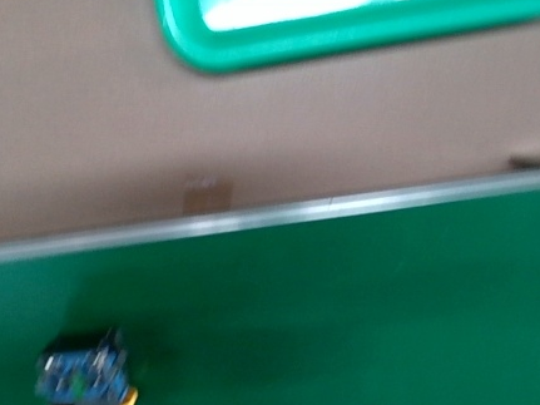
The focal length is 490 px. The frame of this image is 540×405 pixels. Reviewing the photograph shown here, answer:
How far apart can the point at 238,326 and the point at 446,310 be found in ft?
0.358

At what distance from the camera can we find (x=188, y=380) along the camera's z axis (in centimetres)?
25.1

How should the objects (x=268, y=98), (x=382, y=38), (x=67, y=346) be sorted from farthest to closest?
(x=268, y=98) → (x=382, y=38) → (x=67, y=346)

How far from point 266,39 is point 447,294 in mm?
166

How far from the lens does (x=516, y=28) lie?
0.292 m

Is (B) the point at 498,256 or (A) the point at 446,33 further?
(A) the point at 446,33

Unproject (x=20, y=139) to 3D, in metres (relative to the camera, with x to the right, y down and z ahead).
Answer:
(-0.148, -0.037, 0.287)

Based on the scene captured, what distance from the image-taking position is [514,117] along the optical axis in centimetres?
30.2

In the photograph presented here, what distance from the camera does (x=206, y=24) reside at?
0.278 m

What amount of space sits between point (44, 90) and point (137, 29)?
0.212 ft

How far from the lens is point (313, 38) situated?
26.9 centimetres

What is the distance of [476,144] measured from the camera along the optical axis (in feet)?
0.998

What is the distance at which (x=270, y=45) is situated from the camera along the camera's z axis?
267 millimetres

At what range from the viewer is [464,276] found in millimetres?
249

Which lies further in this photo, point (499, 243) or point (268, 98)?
point (268, 98)

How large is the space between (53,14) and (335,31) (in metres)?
0.156

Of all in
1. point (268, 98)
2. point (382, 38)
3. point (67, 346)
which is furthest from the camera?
point (268, 98)

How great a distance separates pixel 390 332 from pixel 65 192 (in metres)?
0.207

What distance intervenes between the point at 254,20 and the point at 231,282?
148mm

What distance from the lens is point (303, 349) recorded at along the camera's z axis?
251mm

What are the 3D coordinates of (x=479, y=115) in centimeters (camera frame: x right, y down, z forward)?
(12.6, -5.2, 30.1)

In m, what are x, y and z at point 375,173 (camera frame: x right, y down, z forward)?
(0.065, -0.017, 0.304)

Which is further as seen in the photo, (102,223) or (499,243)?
(102,223)
